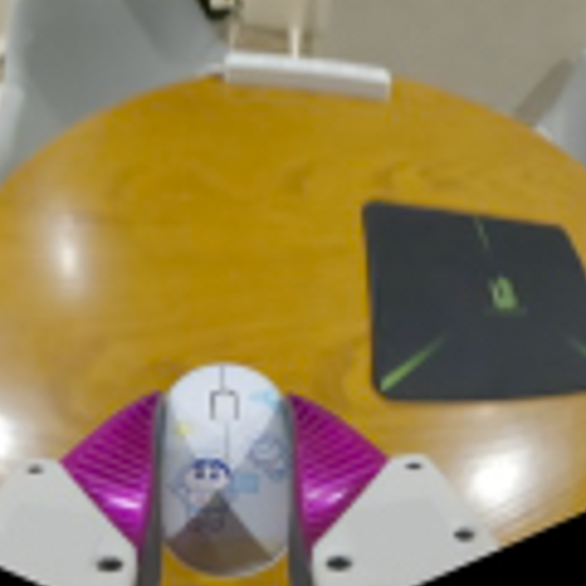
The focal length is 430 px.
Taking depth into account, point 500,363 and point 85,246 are 35 cm apart.
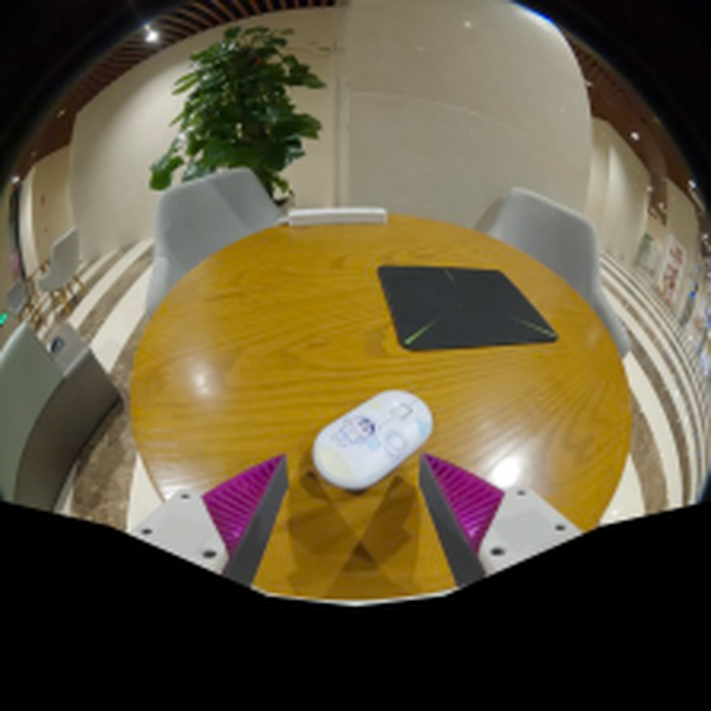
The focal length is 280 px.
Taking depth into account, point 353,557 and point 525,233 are 127 cm apart.
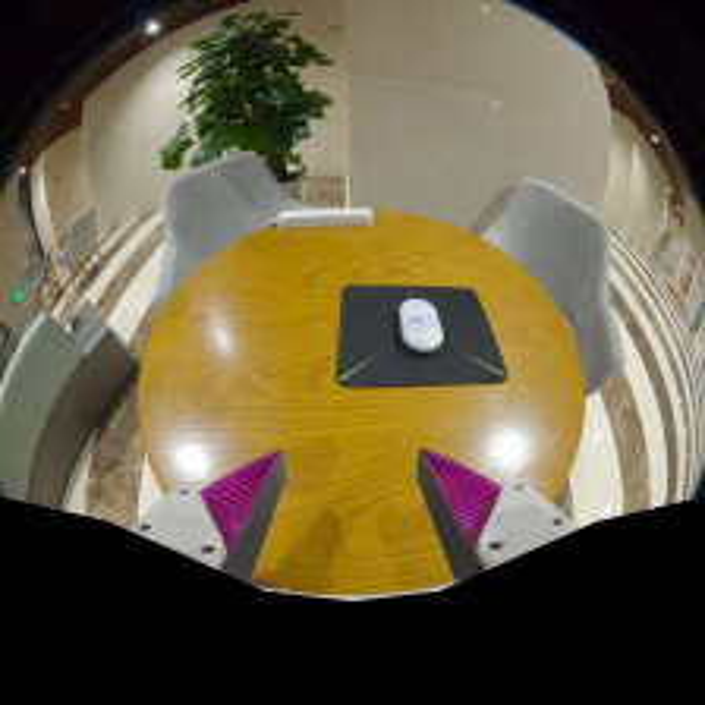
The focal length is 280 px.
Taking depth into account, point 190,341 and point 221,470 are 24 cm apart.
